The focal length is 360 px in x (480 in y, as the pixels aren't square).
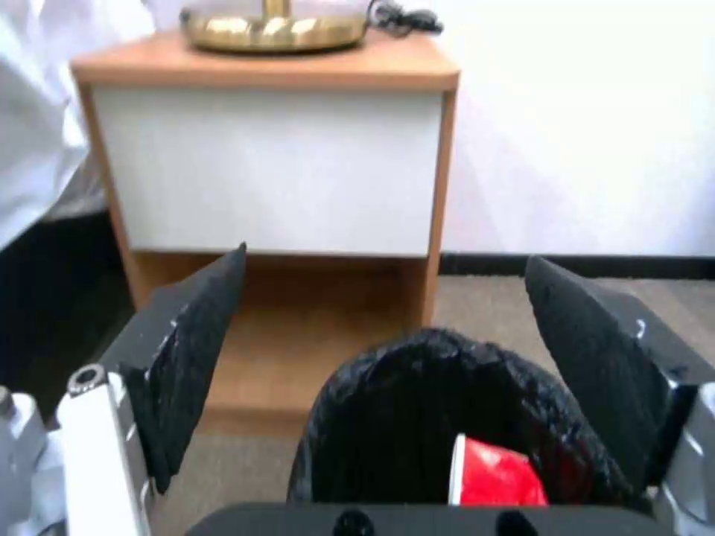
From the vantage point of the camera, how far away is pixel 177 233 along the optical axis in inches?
16.95

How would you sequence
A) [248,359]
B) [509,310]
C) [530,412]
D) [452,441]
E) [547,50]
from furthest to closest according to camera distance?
[509,310]
[547,50]
[248,359]
[452,441]
[530,412]

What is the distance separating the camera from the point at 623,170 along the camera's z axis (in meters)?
0.819

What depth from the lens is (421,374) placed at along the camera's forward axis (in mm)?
374

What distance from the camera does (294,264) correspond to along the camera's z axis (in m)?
0.810

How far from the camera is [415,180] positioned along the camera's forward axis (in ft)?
1.294

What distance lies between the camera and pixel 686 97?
0.755 meters

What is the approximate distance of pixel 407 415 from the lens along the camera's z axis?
1.277 feet

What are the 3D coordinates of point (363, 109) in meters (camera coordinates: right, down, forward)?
(0.007, -0.118, 0.361)

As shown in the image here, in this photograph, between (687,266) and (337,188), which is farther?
(687,266)

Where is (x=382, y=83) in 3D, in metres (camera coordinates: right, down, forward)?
(0.025, -0.132, 0.347)

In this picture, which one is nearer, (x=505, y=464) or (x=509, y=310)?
(x=505, y=464)

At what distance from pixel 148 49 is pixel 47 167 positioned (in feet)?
0.510

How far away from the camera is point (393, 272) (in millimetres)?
802

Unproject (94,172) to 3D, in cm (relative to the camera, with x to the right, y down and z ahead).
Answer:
(-31.2, -8.5, 43.0)

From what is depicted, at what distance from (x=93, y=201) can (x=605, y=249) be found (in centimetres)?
105.8

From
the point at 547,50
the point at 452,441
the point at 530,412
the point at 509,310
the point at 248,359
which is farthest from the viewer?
the point at 509,310

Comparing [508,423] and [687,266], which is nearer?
[508,423]

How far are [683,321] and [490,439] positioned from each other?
0.777 m

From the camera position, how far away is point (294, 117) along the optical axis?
1.203 feet

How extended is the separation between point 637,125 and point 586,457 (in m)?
0.713

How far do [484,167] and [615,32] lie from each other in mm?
304
